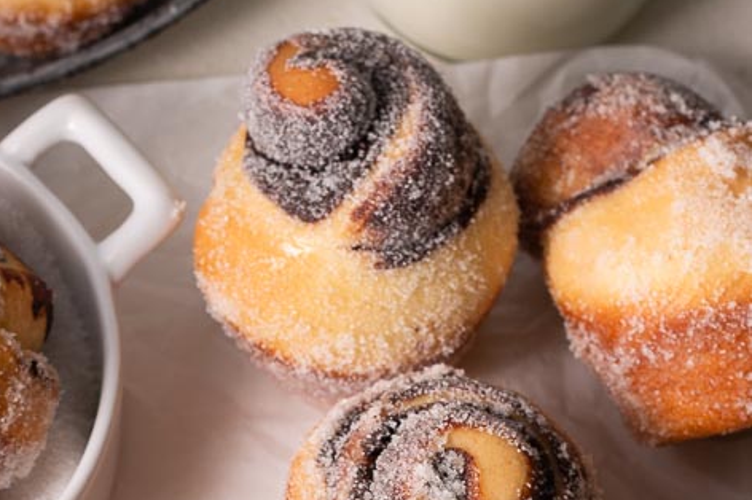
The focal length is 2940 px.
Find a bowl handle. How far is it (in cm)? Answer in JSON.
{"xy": [113, 164], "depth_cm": 55.5}
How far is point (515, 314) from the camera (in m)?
0.582
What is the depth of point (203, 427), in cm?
57.6
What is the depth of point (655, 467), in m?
0.568
